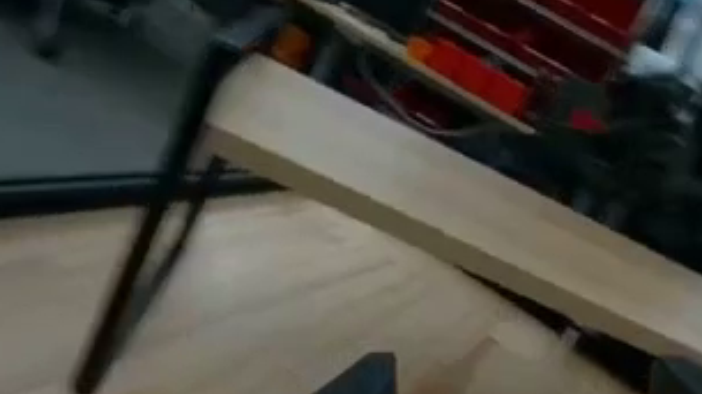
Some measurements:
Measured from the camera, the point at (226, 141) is 13.1in away.
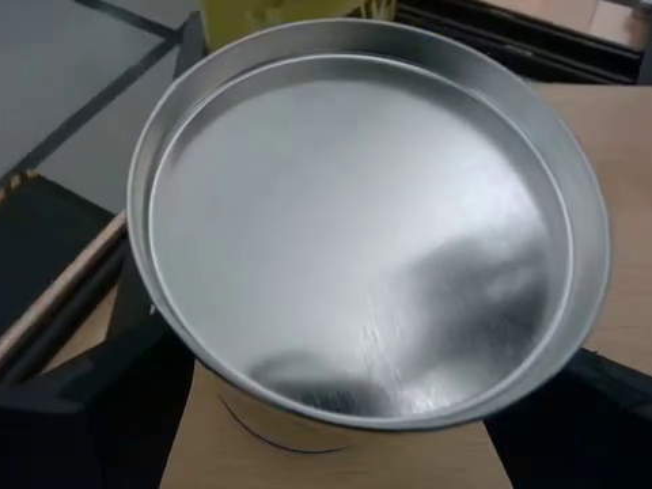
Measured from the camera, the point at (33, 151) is 58.8in away.
